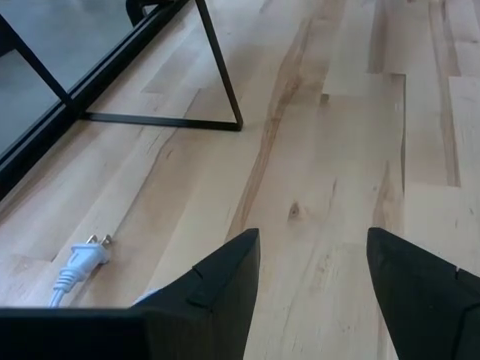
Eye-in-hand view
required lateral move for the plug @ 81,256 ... left
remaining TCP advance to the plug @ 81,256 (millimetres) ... 103
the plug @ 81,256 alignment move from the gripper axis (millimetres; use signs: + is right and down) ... -158, 74
